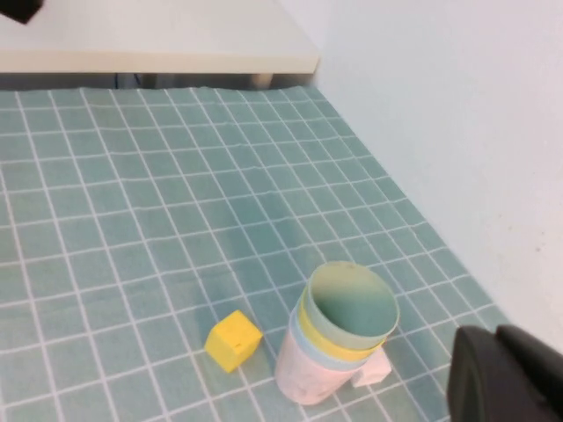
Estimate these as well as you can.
Is the surface at (388,107) nearer the camera than the surface at (70,234), or is it the reverse?
a: the surface at (70,234)
b: the surface at (388,107)
a
Depth reading at the surface at (476,294)?
a: 139 centimetres
b: 292 centimetres
c: 66 centimetres
d: 614 centimetres
c
distance from the surface at (388,107) to the surface at (476,294)?
a: 15 centimetres
b: 28 centimetres
c: 54 centimetres
d: 104 centimetres
b
what is distance between the surface at (492,135) and the surface at (549,177)
a: 4 centimetres
b: 8 centimetres
b
